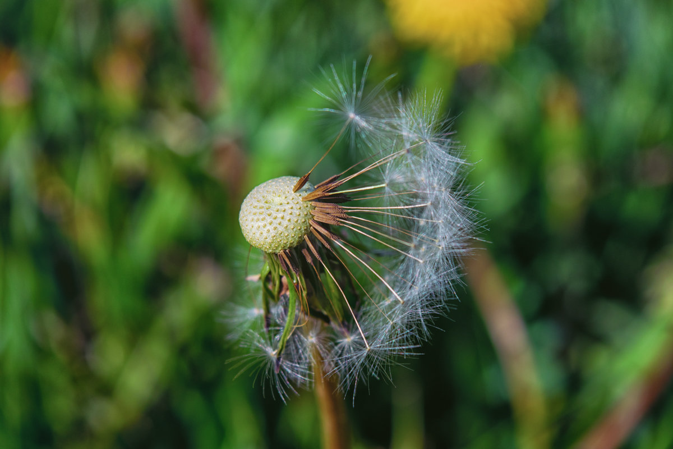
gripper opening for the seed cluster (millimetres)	10
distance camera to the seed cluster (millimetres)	94
